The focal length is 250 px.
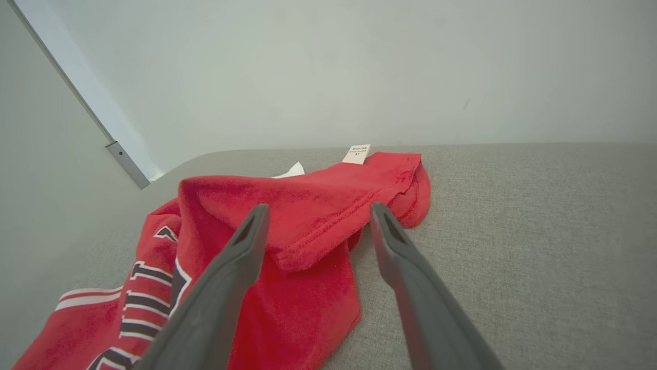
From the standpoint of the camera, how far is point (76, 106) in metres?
0.81

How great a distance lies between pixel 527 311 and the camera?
0.14 meters

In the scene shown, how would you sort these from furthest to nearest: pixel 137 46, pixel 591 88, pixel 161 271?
pixel 137 46 → pixel 591 88 → pixel 161 271

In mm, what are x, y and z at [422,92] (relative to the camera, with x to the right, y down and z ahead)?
(159, -195, 434)

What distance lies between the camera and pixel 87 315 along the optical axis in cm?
18.7

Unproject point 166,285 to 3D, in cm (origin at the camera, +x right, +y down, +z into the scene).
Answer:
(-12.0, 5.8, 17.9)

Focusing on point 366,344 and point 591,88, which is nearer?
point 366,344

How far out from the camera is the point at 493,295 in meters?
0.15

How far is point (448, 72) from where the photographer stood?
400 millimetres

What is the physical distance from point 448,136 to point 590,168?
0.843 ft

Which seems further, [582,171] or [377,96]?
[377,96]

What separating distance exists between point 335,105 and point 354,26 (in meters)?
0.14

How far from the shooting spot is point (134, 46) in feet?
2.13

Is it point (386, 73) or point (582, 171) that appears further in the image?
point (386, 73)

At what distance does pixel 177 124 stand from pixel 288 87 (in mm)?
442

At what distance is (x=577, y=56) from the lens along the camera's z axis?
0.32 meters

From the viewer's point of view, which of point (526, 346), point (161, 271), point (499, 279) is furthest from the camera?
point (161, 271)

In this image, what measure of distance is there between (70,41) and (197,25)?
0.59m

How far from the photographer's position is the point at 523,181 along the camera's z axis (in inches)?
9.05

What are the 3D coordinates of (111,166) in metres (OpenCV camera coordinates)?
(-0.816, -0.142, 0.903)

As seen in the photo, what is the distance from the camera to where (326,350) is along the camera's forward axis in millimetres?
156

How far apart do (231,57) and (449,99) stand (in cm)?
46.7

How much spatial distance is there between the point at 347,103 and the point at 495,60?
25.3cm
